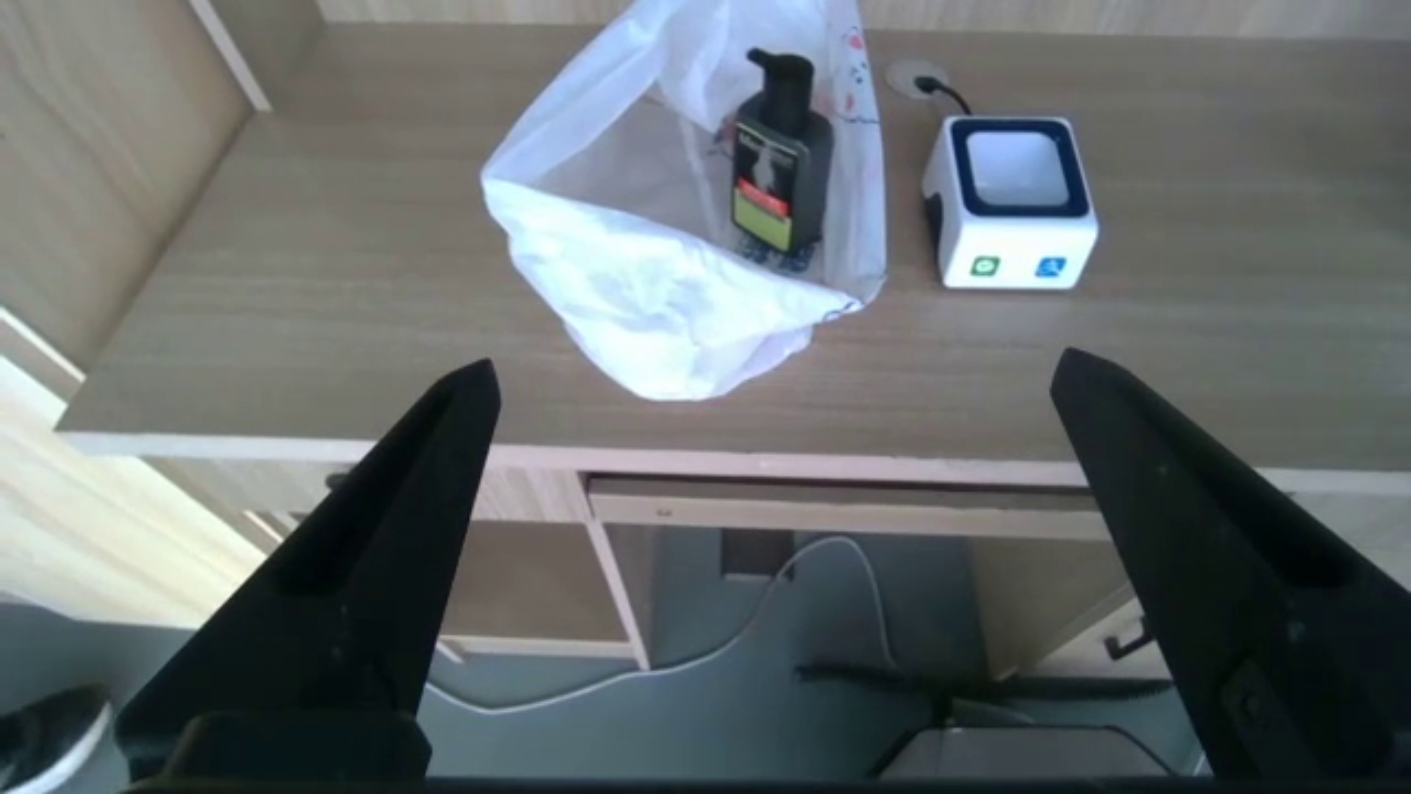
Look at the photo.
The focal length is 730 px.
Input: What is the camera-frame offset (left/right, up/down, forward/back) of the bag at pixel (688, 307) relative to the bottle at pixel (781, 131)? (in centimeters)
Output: left: 5.7 cm / down: 12.0 cm / back: 6.1 cm
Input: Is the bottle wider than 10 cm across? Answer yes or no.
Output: no
